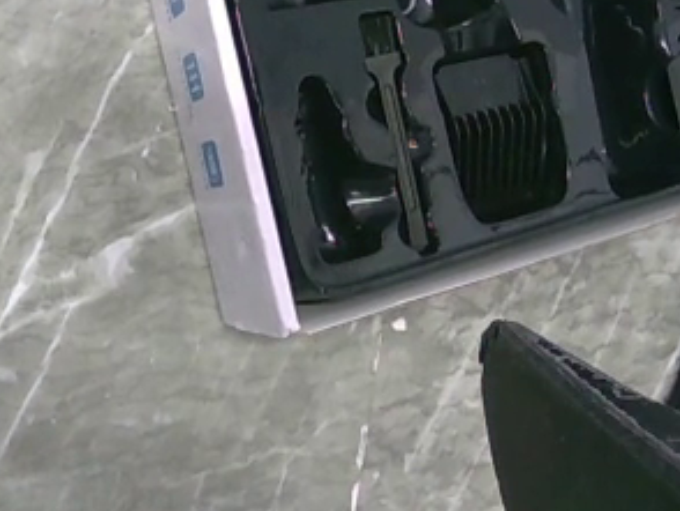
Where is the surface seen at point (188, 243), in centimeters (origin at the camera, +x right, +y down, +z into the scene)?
(-5.7, -0.4, 33.3)

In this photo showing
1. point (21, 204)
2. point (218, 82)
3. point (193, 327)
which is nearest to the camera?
point (218, 82)

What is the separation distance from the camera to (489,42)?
1.121ft

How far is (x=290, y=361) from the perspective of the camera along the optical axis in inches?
13.89

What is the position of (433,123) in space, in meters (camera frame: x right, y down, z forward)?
(0.032, -0.046, 0.320)

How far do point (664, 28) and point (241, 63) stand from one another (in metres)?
0.190

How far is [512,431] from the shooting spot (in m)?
0.135

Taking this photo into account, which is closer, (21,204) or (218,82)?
(218,82)

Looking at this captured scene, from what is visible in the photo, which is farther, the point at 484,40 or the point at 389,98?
the point at 484,40

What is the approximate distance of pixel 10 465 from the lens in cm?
30.4

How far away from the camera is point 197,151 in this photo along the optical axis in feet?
1.016

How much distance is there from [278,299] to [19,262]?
9.4cm

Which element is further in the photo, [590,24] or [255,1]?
[590,24]

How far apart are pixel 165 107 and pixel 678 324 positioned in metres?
0.270

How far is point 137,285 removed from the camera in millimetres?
324

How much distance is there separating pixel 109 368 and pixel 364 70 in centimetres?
13.8

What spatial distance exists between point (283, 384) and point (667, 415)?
0.256m

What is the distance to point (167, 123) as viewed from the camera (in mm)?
330

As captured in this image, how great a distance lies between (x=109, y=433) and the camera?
0.320 m

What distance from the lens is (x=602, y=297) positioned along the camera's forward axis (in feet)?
1.398

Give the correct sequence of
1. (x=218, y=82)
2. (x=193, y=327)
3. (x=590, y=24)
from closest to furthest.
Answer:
(x=218, y=82) → (x=193, y=327) → (x=590, y=24)

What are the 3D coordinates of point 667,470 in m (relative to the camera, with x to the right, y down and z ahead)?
(0.031, 0.020, 0.089)

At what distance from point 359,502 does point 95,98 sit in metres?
0.189
